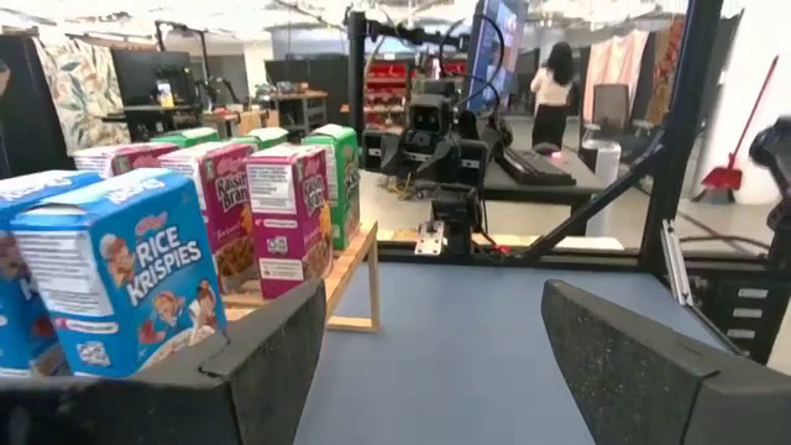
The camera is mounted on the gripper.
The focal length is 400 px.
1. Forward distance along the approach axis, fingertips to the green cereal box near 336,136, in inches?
12.4 in
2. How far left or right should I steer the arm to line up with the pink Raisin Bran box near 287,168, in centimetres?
9.3 cm to the left
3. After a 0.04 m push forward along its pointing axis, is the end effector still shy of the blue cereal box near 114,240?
yep
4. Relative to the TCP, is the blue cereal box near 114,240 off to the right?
nope
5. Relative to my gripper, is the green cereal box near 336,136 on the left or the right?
left
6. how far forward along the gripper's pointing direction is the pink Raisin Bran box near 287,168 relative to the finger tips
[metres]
0.196 m
